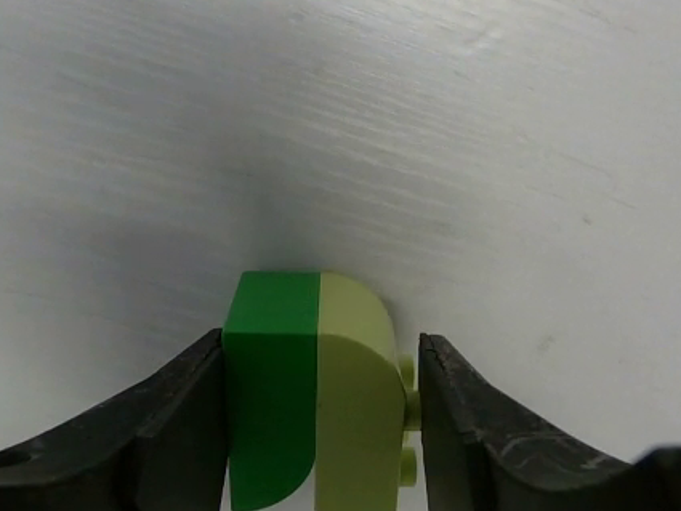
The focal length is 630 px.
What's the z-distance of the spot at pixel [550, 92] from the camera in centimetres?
around 14.7 centimeters
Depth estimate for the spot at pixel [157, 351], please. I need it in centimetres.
around 16.6 centimeters
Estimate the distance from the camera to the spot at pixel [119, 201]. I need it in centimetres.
around 14.9 centimeters
